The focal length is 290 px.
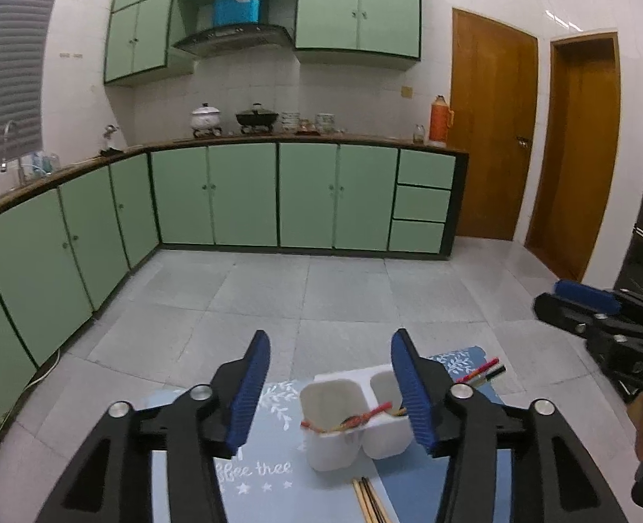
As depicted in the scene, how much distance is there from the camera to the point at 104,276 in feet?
4.362

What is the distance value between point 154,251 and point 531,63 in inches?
141.54

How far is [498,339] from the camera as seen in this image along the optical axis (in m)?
1.250

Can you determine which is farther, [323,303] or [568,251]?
[568,251]

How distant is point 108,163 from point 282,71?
1.423 meters

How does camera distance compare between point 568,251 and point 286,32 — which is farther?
point 568,251

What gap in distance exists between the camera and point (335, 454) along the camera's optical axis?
282 millimetres

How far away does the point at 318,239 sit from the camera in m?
1.955

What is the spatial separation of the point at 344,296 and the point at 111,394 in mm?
1270

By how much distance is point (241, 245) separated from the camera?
200.9cm

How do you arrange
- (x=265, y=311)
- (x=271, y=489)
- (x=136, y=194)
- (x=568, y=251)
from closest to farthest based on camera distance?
(x=271, y=489) < (x=265, y=311) < (x=136, y=194) < (x=568, y=251)

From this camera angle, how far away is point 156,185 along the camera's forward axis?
1808mm

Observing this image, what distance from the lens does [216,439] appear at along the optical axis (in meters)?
0.068

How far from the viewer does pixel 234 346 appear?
121.4 centimetres

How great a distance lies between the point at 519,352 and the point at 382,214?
118.0 centimetres

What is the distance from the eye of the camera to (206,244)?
2.013 meters

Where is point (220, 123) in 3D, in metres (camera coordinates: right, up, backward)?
(-0.826, 1.113, -2.083)

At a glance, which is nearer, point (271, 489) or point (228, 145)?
point (271, 489)

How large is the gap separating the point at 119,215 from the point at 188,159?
23.27 inches

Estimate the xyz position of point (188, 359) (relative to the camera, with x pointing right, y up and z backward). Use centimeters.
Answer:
(-57.5, -41.9, -111.9)

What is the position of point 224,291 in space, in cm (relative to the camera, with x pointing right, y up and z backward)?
(-55.2, -17.2, -159.1)

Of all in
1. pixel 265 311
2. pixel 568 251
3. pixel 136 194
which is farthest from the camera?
pixel 568 251
